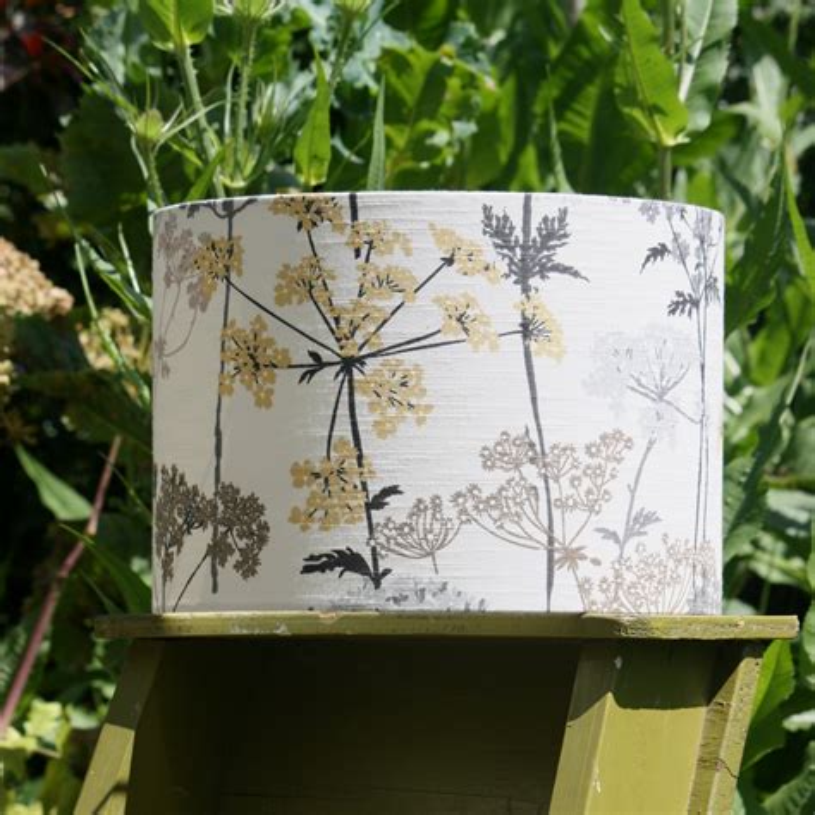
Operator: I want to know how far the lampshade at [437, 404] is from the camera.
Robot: 4.4ft
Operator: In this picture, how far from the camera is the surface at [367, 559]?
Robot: 4.4ft
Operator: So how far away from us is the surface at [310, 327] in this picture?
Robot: 4.4ft
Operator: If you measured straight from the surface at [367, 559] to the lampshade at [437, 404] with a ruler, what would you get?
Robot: 0.3ft
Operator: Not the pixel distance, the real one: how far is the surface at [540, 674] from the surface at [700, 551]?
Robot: 0.5ft
